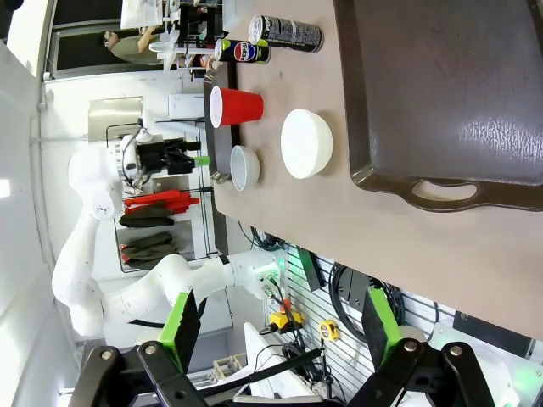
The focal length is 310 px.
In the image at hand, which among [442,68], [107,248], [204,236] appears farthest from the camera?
[204,236]

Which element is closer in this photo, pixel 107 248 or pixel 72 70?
pixel 72 70

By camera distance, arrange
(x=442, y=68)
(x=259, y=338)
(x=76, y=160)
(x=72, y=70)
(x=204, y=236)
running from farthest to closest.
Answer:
(x=204, y=236) > (x=72, y=70) > (x=259, y=338) > (x=76, y=160) > (x=442, y=68)

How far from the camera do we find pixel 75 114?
331.6cm

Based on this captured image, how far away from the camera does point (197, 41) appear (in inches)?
110.57

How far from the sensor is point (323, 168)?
517 millimetres

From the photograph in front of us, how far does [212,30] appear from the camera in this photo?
287.3 cm

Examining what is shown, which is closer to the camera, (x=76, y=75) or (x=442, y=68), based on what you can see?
(x=442, y=68)

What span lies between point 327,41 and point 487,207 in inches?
13.98

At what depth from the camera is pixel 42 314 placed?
9.625 feet

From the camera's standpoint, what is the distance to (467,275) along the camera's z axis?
0.952 feet

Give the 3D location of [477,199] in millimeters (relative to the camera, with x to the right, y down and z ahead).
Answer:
(193, -10, 252)

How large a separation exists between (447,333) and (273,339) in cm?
85.3

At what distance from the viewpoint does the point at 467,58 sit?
245mm

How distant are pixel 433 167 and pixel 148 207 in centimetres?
435.3

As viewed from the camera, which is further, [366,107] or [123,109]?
[123,109]

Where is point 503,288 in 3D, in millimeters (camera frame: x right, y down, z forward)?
(233, 80, 247)

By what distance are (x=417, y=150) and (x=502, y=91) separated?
13.0cm

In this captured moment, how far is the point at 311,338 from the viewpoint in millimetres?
918

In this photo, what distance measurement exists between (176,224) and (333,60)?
14.322 ft

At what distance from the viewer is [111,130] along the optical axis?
3.555 metres

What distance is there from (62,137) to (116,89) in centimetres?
97.4

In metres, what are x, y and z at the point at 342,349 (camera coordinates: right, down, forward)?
(0.184, 0.386, 0.779)
